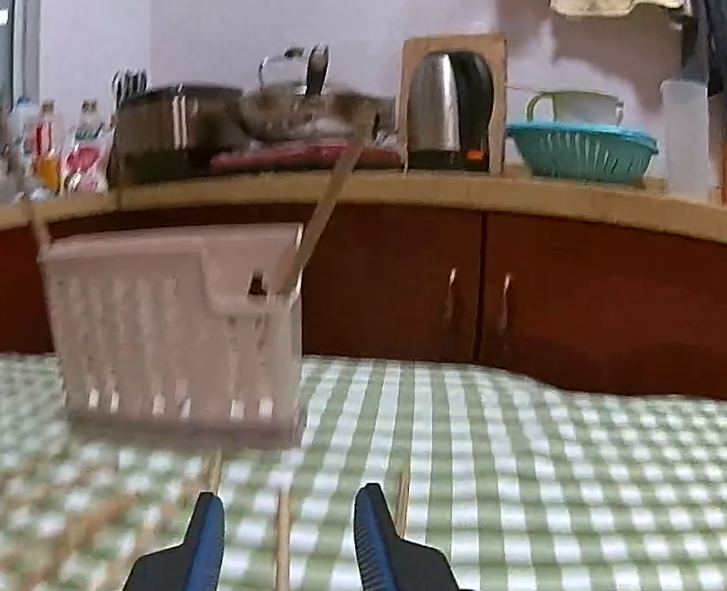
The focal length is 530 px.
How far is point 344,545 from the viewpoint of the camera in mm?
252

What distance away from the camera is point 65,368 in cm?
34.2

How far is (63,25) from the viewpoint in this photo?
4.325 feet

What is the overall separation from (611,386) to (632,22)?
0.847 meters

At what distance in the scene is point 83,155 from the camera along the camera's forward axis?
1.173 metres

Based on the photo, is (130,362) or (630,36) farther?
(630,36)

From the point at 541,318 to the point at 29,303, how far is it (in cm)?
83.3

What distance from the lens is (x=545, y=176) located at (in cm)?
92.2

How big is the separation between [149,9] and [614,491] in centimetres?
196.2

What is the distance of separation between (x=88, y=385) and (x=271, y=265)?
159mm

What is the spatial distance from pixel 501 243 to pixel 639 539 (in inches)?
17.42

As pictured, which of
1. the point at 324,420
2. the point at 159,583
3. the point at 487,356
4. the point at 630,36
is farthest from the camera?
the point at 630,36

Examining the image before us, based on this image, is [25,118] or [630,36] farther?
[25,118]

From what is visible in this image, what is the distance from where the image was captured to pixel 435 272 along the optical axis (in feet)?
2.287

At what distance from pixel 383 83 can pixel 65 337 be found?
1126 mm

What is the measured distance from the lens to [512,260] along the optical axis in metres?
0.643

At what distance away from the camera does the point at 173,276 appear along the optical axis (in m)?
0.315

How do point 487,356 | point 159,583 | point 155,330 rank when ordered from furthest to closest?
point 487,356 > point 155,330 > point 159,583

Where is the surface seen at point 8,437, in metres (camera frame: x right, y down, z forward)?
(-0.283, 0.106, 0.343)

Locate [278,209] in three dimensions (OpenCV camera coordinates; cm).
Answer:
(-12.6, -13.2, 79.6)

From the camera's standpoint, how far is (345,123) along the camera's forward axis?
40.12 inches

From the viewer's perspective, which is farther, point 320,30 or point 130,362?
point 320,30

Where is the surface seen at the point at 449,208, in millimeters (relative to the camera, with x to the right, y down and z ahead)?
(110, -113, 669)
